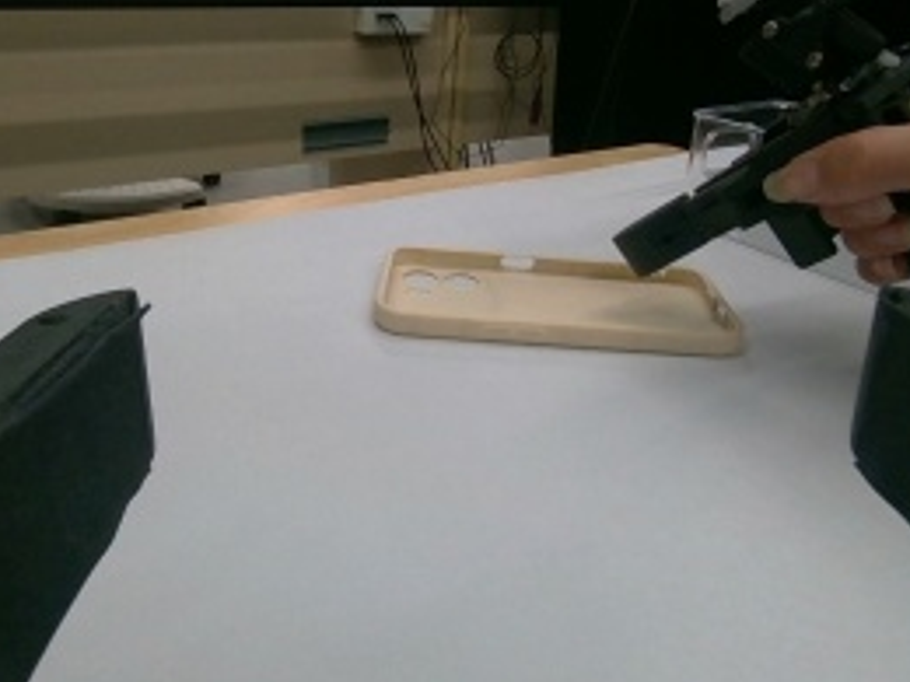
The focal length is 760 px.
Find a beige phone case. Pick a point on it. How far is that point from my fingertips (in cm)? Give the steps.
Where the fingertips would meet: pixel (482, 323), depth ≈ 11.4 cm
Beige phone case: pixel (460, 295), depth ≈ 38.3 cm
Ahead = object depth - fingertip depth = 38.3 - 11.4 = 26.9 cm
Right of the fingertips ≈ 1.2 cm
Down from the fingertips ≈ 0.4 cm
Straight-line distance = √(ahead² + right² + down²) = √(26.9² + 1.2² + 0.4²) = 26.9 cm
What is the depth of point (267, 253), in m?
0.423
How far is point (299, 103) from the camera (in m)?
1.581
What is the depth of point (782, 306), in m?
0.389
